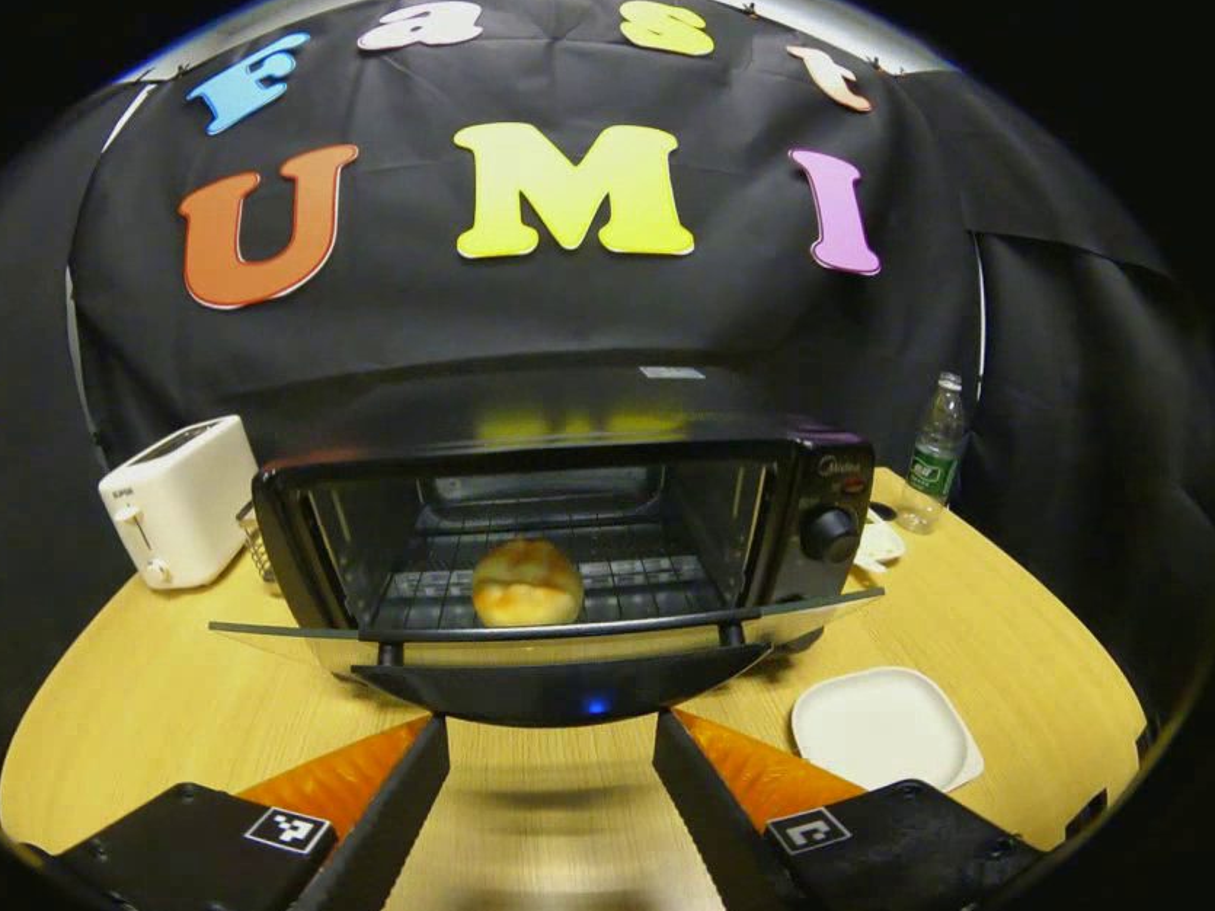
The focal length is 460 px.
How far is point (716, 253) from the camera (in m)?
0.51
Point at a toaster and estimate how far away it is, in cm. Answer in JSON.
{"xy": [181, 499], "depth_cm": 33.6}
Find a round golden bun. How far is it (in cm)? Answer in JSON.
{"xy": [526, 582], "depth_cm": 24.2}
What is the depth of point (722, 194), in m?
0.46
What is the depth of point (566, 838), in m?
0.19
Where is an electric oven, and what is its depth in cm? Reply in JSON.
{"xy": [566, 527], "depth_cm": 37.4}
